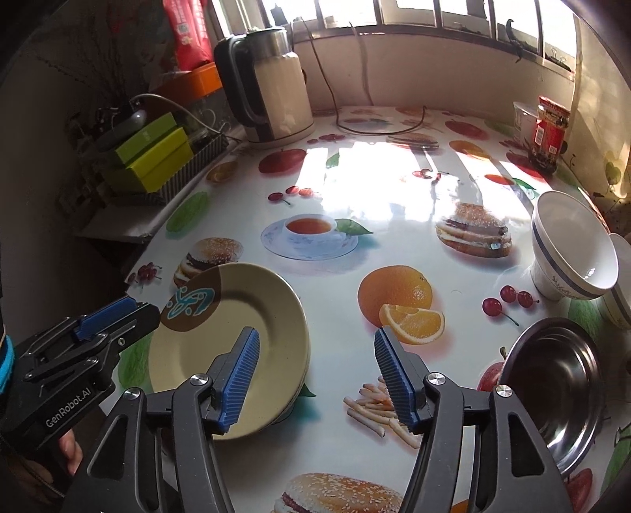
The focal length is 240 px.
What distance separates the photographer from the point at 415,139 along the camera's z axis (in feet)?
1.15

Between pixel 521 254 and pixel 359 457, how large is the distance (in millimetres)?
244

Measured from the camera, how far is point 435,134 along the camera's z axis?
14.16 inches

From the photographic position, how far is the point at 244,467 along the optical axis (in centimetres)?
13.3

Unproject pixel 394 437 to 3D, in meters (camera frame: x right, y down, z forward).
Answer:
(0.055, 0.117, 0.131)

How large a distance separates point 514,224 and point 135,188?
0.65m

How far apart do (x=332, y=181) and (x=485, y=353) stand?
0.875 feet

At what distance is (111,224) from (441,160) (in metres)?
0.72

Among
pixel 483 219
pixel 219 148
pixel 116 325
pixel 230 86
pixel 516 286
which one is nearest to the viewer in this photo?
pixel 116 325

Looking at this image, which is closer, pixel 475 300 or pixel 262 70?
pixel 475 300

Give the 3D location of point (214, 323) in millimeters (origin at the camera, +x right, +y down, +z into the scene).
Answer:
(-85, 47, 189)

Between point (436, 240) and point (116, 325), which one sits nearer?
point (116, 325)

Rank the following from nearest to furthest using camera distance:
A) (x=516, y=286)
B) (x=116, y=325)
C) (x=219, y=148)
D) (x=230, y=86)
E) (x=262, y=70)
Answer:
(x=116, y=325) → (x=516, y=286) → (x=230, y=86) → (x=262, y=70) → (x=219, y=148)

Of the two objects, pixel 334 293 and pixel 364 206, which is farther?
pixel 364 206

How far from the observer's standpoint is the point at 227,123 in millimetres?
547

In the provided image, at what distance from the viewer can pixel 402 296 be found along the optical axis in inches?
7.68

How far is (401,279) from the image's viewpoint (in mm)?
204

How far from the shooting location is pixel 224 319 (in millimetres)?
189

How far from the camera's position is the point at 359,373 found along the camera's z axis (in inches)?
6.53

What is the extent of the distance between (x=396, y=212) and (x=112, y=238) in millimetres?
574

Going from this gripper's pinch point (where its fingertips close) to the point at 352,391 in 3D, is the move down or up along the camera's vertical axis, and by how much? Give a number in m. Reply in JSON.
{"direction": "down", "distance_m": 0.053}

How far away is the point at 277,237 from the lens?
26.6 cm

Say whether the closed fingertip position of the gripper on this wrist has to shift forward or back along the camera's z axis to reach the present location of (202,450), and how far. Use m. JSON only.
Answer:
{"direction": "back", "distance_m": 0.085}

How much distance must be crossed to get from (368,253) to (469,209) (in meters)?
0.14

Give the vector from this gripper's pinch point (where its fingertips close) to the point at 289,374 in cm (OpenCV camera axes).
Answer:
(-1.8, 3.2, 1.7)

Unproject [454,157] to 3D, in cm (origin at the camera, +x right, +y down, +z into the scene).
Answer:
(21.7, -17.2, 30.4)

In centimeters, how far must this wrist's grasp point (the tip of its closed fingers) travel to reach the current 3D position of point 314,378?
6.2
